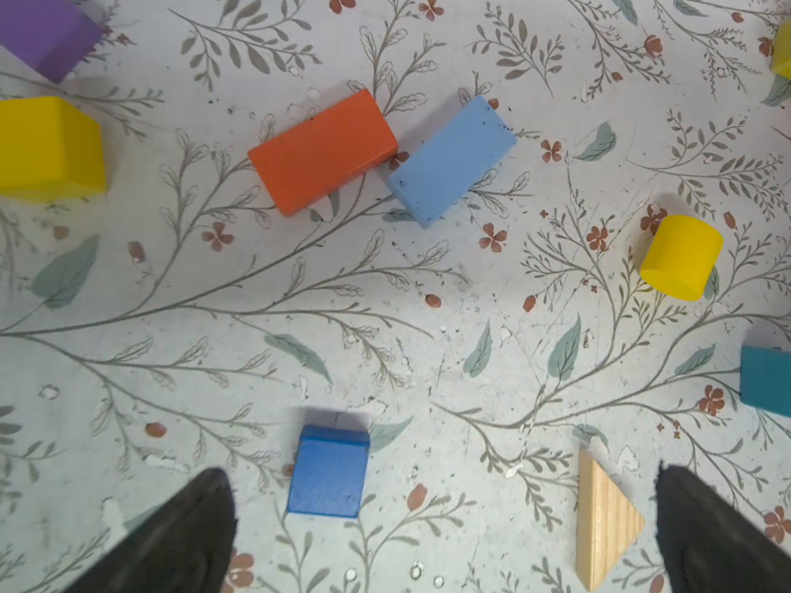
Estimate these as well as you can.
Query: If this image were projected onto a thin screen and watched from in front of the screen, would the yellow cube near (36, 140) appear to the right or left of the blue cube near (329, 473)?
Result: left
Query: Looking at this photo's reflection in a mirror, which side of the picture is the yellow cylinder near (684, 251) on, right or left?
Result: left
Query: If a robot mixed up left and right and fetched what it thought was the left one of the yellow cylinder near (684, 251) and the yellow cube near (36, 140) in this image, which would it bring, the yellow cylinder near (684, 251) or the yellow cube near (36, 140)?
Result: the yellow cylinder
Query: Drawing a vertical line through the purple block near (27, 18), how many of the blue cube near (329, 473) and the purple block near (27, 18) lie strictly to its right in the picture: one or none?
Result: one
